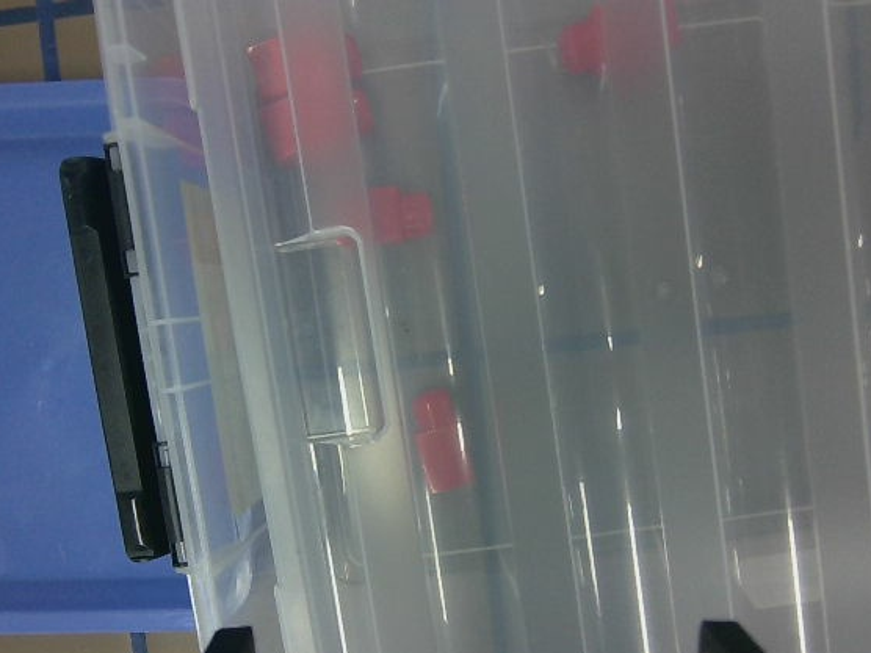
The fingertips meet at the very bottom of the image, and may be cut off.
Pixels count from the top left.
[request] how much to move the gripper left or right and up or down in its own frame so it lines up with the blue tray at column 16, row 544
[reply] 27.6cm left, then 8.6cm down
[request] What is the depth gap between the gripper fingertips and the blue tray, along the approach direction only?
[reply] 30.3cm
